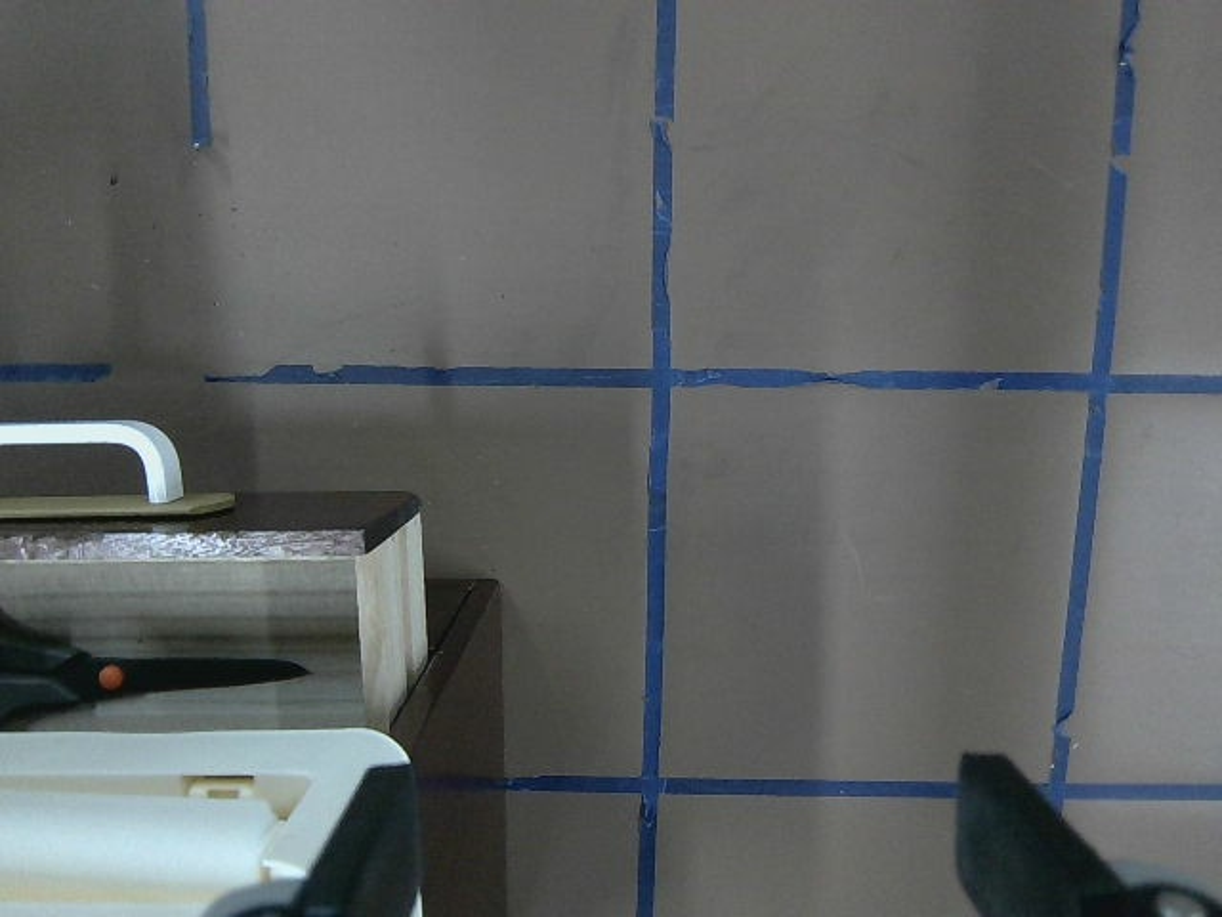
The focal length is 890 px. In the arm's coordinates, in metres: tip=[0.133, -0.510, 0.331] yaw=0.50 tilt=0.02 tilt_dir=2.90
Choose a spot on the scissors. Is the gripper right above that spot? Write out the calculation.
Scissors: at (48, 673)
Where the gripper would land: (647, 504)
Offset right in the image ≈ -0.238 m
Offset up in the image ≈ -0.039 m
Image right, in the arm's axes = (cos(yaw), sin(yaw)) = (cos(0.50), sin(0.50)) = (0.878, 0.479)
Image up, in the arm's axes = (-sin(yaw), cos(yaw)) = (-0.479, 0.878)
Move = offset right · image right + offset up · image up = -0.238 · (0.878, 0.479) + (-0.039) · (-0.479, 0.878) = (-0.190, -0.148) m
Goal = tip + move = (0.133, -0.510) + (-0.190, -0.148) = (-0.057, -0.658) m
Length of the move = √((-0.190)² + (-0.148)²) = 0.241 m
Lined up (within 0.02 m)? 0.241 ≥ 0.02, so no
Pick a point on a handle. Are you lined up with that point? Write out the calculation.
Handle: at (142, 438)
Where the gripper would land: (647, 504)
Offset right in the image ≈ -0.212 m
Offset up in the image ≈ 0.051 m
Image right, in the arm's axes = (cos(yaw), sin(yaw)) = (cos(0.50), sin(0.50)) = (0.878, 0.479)
Image up, in the arm's axes = (-sin(yaw), cos(yaw)) = (-0.479, 0.878)
Move = offset right · image right + offset up · image up = -0.212 · (0.878, 0.479) + 0.051 · (-0.479, 0.878) = (-0.211, -0.057) m
Goal = tip + move = (0.133, -0.510) + (-0.211, -0.057) = (-0.078, -0.567) m
Length of the move = √((-0.211)² + (-0.057)²) = 0.219 m
Lined up (within 0.02 m)? 0.219 ≥ 0.02, so no
